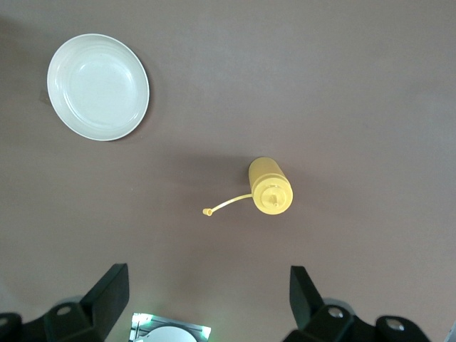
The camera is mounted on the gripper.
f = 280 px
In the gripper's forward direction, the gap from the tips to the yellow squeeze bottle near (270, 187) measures twenty-six centimetres.
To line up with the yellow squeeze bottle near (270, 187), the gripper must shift right.
